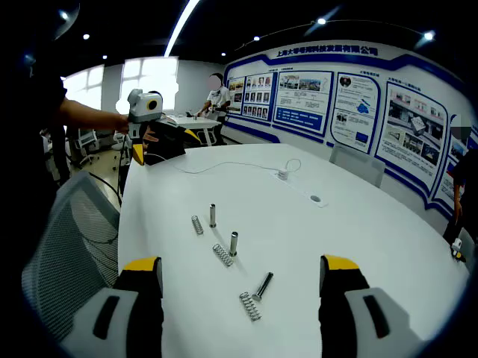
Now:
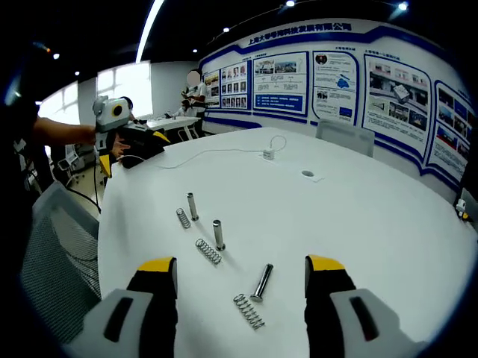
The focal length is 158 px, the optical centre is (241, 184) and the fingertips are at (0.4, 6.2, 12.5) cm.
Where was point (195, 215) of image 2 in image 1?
[213, 223]
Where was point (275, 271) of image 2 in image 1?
[274, 278]
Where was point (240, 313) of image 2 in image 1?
[243, 307]
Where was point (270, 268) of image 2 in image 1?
[271, 275]
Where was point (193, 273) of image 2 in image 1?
[206, 272]
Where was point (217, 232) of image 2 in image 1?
[233, 241]
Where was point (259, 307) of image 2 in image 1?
[258, 305]
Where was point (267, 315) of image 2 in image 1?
[264, 311]
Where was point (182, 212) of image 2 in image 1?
[197, 219]
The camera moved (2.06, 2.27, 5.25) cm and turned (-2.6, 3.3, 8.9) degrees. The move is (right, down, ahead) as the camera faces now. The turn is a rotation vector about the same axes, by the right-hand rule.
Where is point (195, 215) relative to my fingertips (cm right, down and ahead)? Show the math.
In image 1: (213, 223)
Lens distortion: too large to triangulate
Depth by eye ≈ 29.5 cm
Right of the camera ≈ -9.1 cm
Down from the camera ≈ 6.2 cm
From the fingertips = (right, down, depth) − fingertips = (-9.1, 6.2, 29.5) − (0.4, 6.2, 12.5) = (-9.5, 0.0, 17.0) cm
Would closing now pinch that exact spot? no
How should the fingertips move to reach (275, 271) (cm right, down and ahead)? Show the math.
In image 1: (274, 278)
Lens distortion: too large to triangulate
Depth by eye ≈ 20.0 cm
Right of the camera ≈ 4.9 cm
Down from the camera ≈ 12.5 cm
From the fingertips = (right, down, depth) − fingertips = (4.9, 12.5, 20.0) − (0.4, 6.2, 12.5) = (4.5, 6.3, 7.5) cm
Would closing now pinch that exact spot? no
